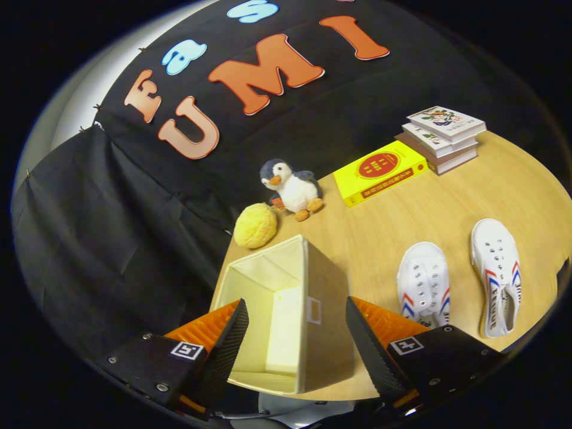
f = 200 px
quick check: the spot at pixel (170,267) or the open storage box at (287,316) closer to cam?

The open storage box at (287,316)

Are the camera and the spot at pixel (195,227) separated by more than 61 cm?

Yes

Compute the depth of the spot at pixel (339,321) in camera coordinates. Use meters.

0.241 m

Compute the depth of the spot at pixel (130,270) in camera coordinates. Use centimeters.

68.5 cm

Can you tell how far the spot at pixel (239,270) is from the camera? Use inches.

15.2 in

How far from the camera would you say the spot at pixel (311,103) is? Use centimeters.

61.0 cm

